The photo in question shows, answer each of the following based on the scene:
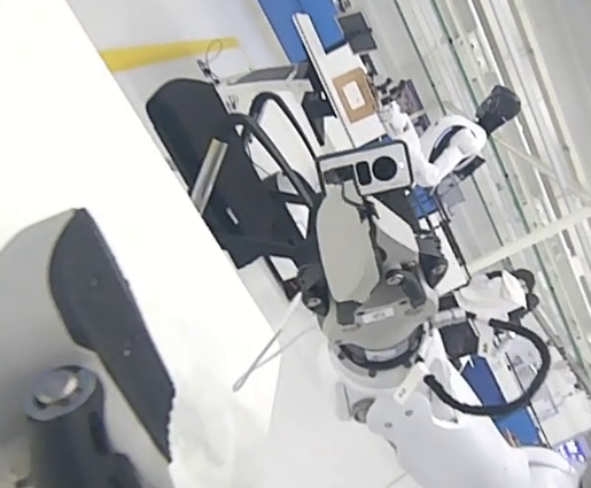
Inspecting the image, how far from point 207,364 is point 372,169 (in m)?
0.275

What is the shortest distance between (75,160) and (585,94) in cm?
603.6

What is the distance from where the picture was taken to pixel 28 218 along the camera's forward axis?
40.7cm

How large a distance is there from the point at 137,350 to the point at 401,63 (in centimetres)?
609.1

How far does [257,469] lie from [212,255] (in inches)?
10.03

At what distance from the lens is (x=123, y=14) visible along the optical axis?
2.665 metres

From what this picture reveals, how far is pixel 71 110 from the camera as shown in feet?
1.720

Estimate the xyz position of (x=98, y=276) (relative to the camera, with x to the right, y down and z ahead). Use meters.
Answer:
(-0.036, 0.006, 0.105)

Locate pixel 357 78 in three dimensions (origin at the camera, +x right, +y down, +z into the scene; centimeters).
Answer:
(29.6, -79.2, 259.0)

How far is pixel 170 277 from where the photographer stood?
0.554 meters

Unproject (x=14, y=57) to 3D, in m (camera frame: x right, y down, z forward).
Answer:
(-0.232, -0.154, 0.476)

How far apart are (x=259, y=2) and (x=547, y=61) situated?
296.9cm

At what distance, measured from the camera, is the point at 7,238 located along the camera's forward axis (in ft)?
1.242

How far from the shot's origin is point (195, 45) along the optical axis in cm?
350.3

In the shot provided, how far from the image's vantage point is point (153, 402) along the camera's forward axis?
0.101 meters

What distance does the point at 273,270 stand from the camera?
298.0 centimetres

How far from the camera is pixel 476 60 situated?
5.561 meters
